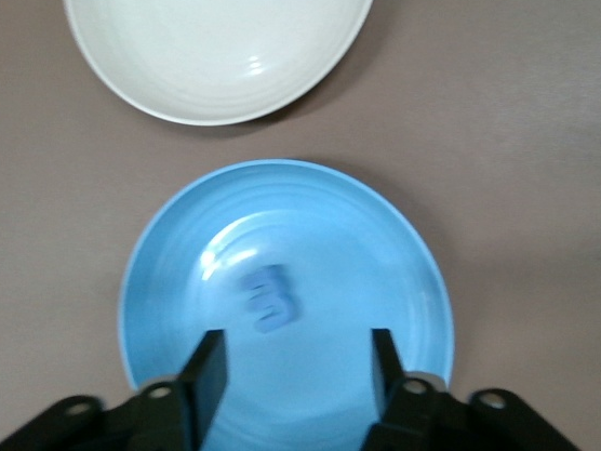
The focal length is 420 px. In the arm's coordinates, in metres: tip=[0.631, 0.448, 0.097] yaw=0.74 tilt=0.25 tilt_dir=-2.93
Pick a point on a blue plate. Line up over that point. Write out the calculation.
Blue plate: at (283, 253)
Spot straight below the gripper: (339, 291)
Offset right in the picture ≈ -0.036 m
Offset up in the picture ≈ 0.022 m
Picture right, in the arm's axes = (cos(yaw), sin(yaw)) = (cos(0.74), sin(0.74)) = (0.738, 0.674)
Picture up, in the arm's axes = (-sin(yaw), cos(yaw)) = (-0.674, 0.738)
Move = offset right · picture right + offset up · picture up = -0.036 · (0.738, 0.674) + 0.022 · (-0.674, 0.738) = (-0.041, -0.008) m
Goal = tip + move = (0.631, 0.448) + (-0.041, -0.008) = (0.590, 0.440) m
Distance to move = √((-0.041)² + (-0.008)²) = 0.042 m
Lined up before the move (within 0.02 m)? 0.042 ≥ 0.02, so no
